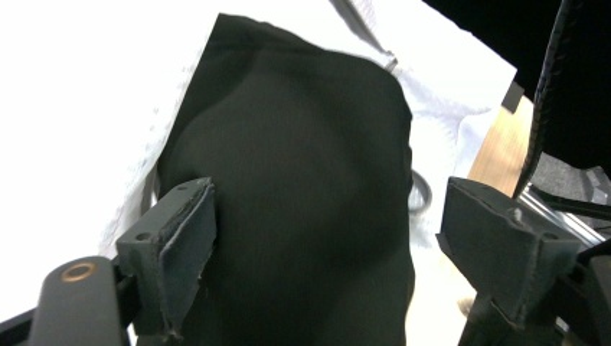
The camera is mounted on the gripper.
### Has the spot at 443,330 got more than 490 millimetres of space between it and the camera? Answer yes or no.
no

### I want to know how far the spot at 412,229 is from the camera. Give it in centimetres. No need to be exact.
Looks like 23 centimetres.

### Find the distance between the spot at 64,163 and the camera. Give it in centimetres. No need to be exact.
The spot at 64,163 sits about 19 centimetres away.

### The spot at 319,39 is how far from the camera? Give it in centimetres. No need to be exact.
Close to 28 centimetres.

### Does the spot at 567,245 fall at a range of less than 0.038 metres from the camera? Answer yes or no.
no

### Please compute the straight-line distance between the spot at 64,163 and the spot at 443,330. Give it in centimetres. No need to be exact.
Straight line: 28 centimetres.

